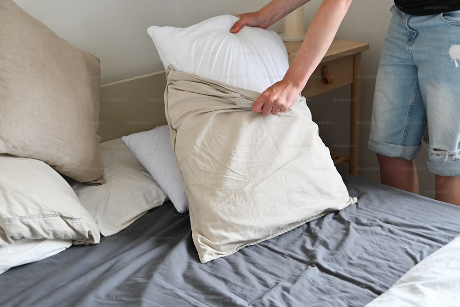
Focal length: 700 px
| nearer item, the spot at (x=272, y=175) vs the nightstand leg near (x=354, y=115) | spot at (x=272, y=175) |
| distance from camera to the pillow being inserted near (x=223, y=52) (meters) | 2.09 |
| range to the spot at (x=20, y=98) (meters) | 1.95 |
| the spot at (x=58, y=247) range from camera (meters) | 1.91 |
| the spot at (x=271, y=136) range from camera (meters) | 1.94 |
